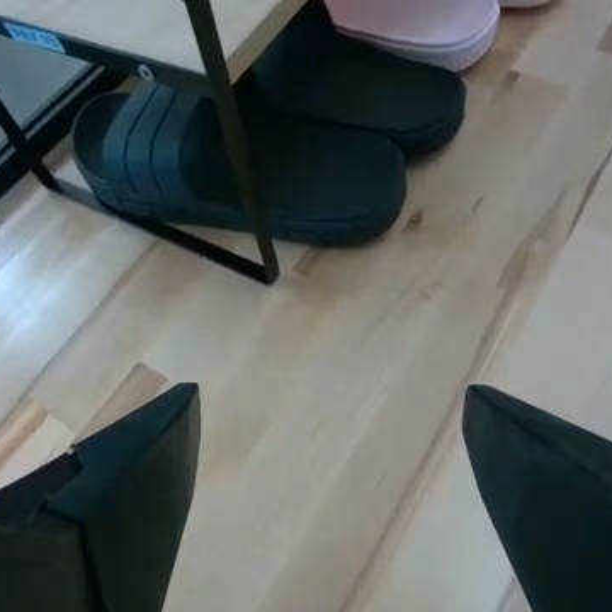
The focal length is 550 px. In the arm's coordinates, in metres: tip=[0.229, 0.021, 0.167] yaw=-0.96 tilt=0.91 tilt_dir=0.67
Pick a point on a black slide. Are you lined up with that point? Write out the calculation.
Black slide: pixel (152, 160)
Spot straight below the gripper: (332, 549)
Error right in the picture ≈ -0.100 m
Error up in the picture ≈ 0.210 m
Picture right, in the arm's axes = (cos(yaw), sin(yaw)) = (cos(-0.96), sin(-0.96)) = (0.574, -0.819)
Picture up, in the arm's axes = (-sin(yaw), cos(yaw)) = (0.819, 0.574)
Move = error right × picture right + error up × picture up = -0.100 × (0.574, -0.819) + 0.210 × (0.819, 0.574) = (0.115, 0.202) m
New position = tip + move = (0.229, 0.021) + (0.115, 0.202) = (0.344, 0.223) m
Length of the move = √(0.115² + 0.202²) = 0.232 m
Lined up (within 0.02 m)? 0.232 ≥ 0.02, so no
